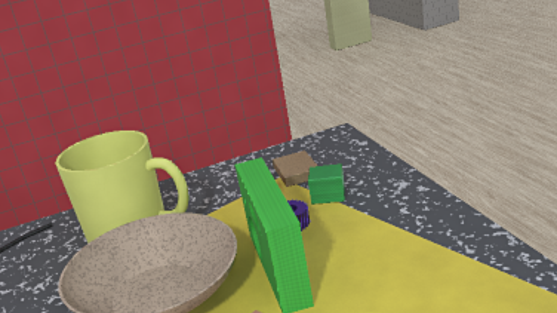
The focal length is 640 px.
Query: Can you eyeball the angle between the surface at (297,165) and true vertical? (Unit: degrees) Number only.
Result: 89
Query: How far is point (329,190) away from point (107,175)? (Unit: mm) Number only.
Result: 213
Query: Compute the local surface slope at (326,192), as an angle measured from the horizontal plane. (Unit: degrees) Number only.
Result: 90
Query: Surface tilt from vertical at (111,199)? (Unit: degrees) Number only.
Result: 2
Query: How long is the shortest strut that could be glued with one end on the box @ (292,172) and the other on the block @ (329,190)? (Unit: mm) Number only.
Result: 23
